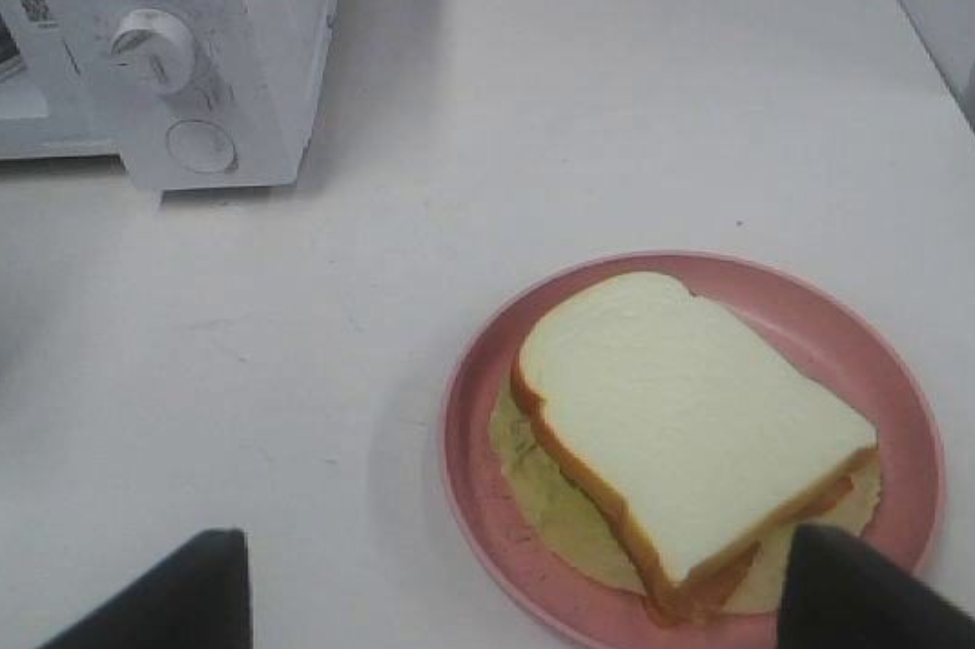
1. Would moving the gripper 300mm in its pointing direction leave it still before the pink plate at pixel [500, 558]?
no
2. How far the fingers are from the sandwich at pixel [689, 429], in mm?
251mm
